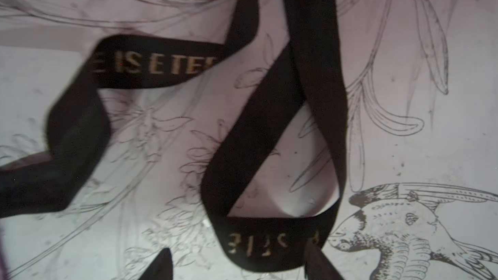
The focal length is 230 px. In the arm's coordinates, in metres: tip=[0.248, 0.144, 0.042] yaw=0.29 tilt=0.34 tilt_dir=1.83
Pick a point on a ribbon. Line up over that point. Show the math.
Ribbon: at (311, 36)
Going straight down, the gripper lands at: (236, 232)
Offset right in the picture ≈ 0.039 m
Offset up in the picture ≈ 0.092 m
Picture right, in the arm's axes = (cos(yaw), sin(yaw)) = (cos(0.29), sin(0.29)) = (0.958, 0.286)
Picture up, in the arm's axes = (-sin(yaw), cos(yaw)) = (-0.286, 0.958)
Move = offset right * picture right + offset up * picture up = 0.039 * (0.958, 0.286) + 0.092 * (-0.286, 0.958) = (0.011, 0.099) m
Goal = tip + move = (0.248, 0.144) + (0.011, 0.099) = (0.259, 0.243) m
Length of the move = sqrt(0.011^2 + 0.099^2) = 0.100 m
Already lined up (within 0.02 m)? 0.100 >= 0.02, so no
